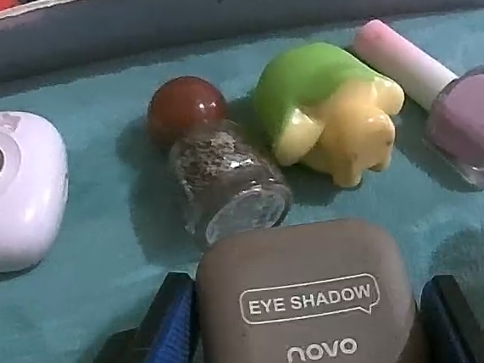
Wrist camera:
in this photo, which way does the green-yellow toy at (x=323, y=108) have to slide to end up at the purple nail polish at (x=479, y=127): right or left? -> Right
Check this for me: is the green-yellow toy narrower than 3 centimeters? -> No
